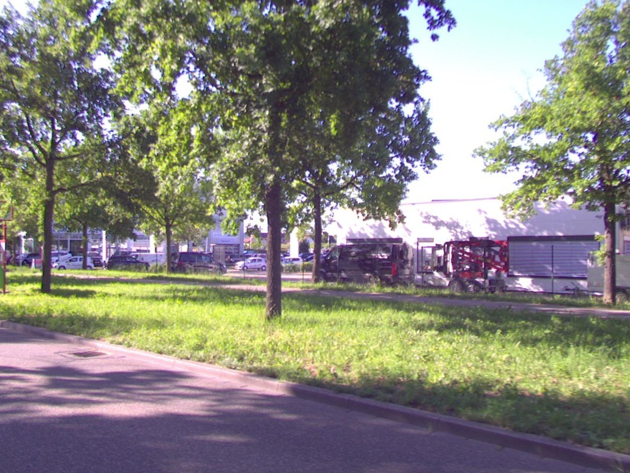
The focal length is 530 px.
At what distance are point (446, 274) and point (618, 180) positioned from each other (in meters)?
10.8

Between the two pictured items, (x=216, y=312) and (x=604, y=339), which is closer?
(x=604, y=339)

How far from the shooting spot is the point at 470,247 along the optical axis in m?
24.5

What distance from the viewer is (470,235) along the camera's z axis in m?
27.4

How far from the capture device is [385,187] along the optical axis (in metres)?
22.9

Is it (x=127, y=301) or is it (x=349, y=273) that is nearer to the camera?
(x=127, y=301)

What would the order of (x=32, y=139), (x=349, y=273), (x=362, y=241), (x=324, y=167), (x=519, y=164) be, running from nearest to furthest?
(x=324, y=167), (x=32, y=139), (x=519, y=164), (x=349, y=273), (x=362, y=241)

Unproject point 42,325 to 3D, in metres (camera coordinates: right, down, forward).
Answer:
(-5.53, 1.76, 10.60)

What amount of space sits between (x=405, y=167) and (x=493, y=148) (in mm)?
6574

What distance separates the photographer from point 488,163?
58.5 ft

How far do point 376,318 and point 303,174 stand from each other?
330cm

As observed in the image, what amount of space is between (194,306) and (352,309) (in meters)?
4.35

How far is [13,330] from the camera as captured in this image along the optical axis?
1093cm

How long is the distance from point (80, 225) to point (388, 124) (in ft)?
117

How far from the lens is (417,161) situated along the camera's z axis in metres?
22.8

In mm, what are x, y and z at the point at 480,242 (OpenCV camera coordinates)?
(7494, 252, 24286)

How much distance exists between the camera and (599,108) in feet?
47.6

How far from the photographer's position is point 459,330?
948 cm

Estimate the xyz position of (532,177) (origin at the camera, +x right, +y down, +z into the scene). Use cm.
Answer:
(684, -177, 1688)

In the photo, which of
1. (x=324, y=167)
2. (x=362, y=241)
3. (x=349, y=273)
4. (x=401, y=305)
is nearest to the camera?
(x=324, y=167)

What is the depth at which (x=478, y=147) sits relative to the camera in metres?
18.1

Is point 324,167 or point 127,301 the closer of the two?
point 324,167

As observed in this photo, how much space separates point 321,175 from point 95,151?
10986 mm
